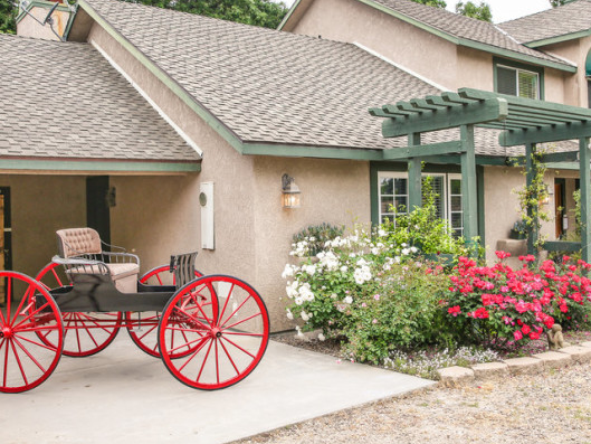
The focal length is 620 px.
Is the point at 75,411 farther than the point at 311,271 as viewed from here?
No

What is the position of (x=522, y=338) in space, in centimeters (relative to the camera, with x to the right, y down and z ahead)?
(253, 130, 685)

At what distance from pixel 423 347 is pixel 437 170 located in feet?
14.1

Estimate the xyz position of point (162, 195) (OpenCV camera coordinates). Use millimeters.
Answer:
(-2134, -429, 9892)

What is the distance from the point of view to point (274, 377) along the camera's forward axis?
613 centimetres

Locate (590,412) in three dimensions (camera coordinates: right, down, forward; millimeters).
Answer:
(2466, 1588, 5114)

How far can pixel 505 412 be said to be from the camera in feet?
16.9

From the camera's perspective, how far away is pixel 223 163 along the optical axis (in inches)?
332

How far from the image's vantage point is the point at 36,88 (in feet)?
31.8

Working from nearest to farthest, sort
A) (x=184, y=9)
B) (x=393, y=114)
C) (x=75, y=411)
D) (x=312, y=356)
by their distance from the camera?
1. (x=75, y=411)
2. (x=312, y=356)
3. (x=393, y=114)
4. (x=184, y=9)

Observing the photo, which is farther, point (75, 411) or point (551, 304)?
point (551, 304)

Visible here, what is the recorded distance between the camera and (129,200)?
10.7m

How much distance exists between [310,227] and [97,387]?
374cm

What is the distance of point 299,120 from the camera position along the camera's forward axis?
29.5 feet

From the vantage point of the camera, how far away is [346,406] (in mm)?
5160

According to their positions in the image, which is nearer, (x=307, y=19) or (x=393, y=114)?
(x=393, y=114)

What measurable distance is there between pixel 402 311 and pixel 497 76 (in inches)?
354

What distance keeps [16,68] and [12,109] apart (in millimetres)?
1989

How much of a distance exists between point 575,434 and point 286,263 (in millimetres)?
4398

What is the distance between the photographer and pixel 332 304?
706 cm

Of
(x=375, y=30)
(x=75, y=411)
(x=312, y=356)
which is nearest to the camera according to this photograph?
(x=75, y=411)

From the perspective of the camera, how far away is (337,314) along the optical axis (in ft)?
23.4

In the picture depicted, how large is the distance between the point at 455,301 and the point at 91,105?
6241mm
